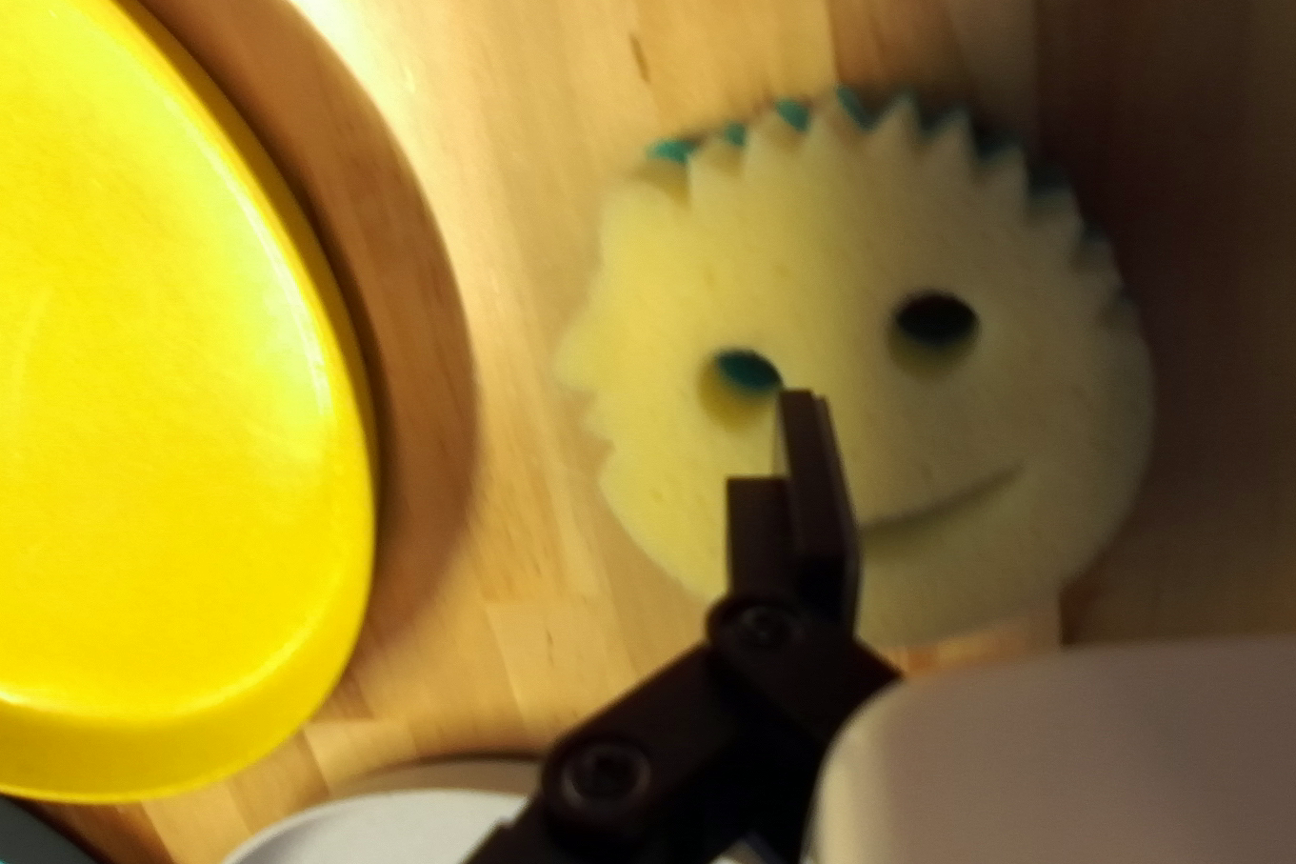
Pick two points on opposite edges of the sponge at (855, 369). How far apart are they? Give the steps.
Real span ~ 10.0 cm
Edge pixels: (769, 111), (945, 636)
Span in the image = sqrt((945 - 769)**2 + (636 - 111)**2) = 554 px
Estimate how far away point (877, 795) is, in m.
0.070
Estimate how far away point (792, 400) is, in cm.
13.7
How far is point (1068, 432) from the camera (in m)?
0.168
